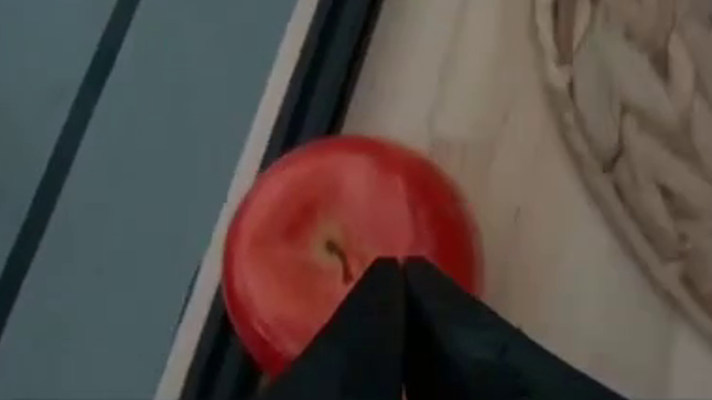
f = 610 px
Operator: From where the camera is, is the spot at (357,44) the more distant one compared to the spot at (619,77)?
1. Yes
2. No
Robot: 1. Yes
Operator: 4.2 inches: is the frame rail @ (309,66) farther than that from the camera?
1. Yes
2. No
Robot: 1. Yes
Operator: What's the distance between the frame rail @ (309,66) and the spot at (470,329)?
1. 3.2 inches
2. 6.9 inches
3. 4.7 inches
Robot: 2. 6.9 inches
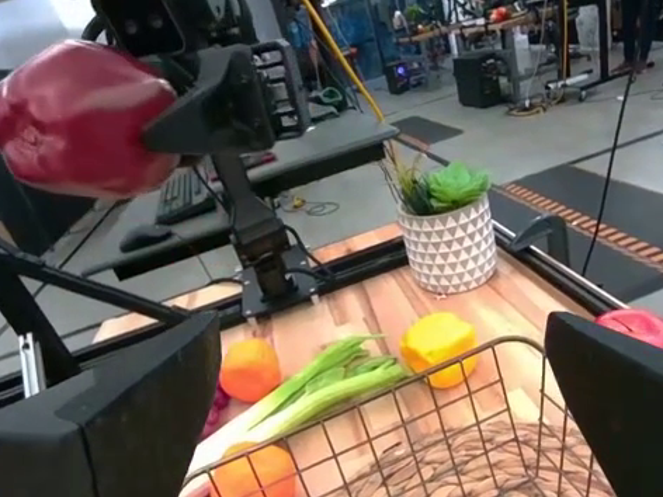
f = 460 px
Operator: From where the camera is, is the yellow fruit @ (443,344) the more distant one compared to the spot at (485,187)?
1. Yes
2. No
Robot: 2. No
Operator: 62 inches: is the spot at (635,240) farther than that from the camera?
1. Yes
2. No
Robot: 1. Yes
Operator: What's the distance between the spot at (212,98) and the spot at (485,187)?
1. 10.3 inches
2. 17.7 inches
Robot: 2. 17.7 inches
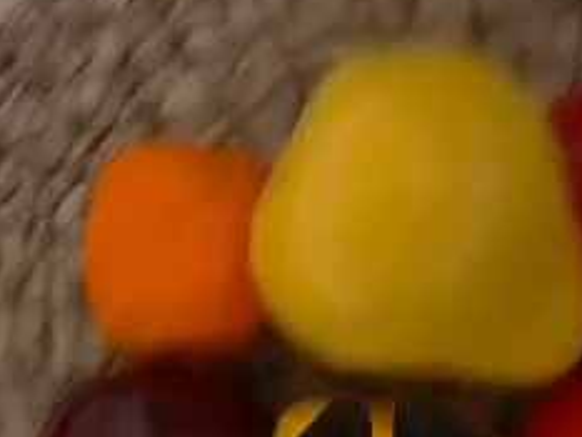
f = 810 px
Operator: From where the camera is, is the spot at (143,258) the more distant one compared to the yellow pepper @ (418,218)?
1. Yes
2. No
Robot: 1. Yes
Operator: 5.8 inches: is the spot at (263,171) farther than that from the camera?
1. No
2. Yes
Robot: 2. Yes
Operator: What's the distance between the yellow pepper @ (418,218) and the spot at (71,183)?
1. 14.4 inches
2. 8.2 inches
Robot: 2. 8.2 inches
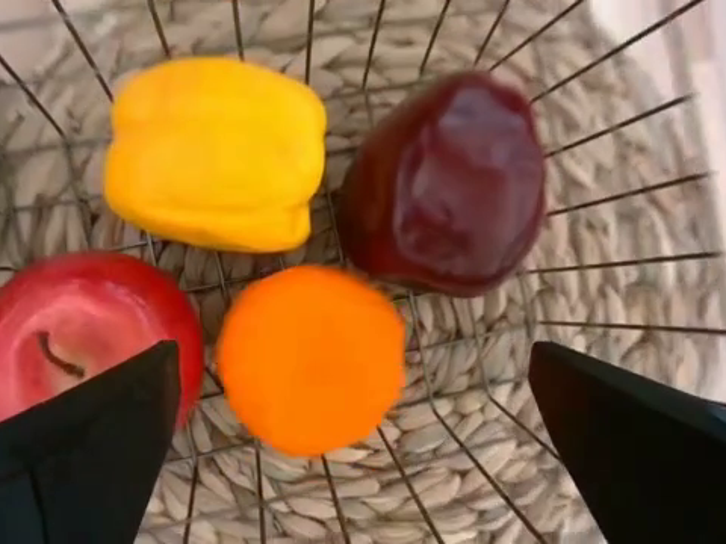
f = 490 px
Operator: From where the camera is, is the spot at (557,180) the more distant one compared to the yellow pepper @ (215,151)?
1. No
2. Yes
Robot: 2. Yes
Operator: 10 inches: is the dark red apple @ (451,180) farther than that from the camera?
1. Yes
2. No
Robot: 2. No
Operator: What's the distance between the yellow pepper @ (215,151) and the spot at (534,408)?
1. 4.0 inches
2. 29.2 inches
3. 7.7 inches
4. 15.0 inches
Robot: 3. 7.7 inches
